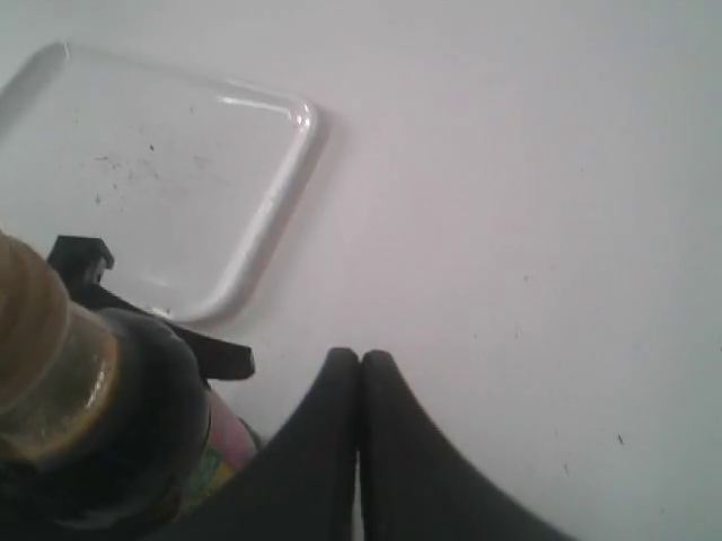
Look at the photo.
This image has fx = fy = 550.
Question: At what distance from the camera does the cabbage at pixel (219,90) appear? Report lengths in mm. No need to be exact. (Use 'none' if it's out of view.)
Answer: none

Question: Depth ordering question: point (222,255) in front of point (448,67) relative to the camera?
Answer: Yes.

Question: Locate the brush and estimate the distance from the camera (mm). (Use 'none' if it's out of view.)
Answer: none

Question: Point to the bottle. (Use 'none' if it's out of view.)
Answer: (103,440)

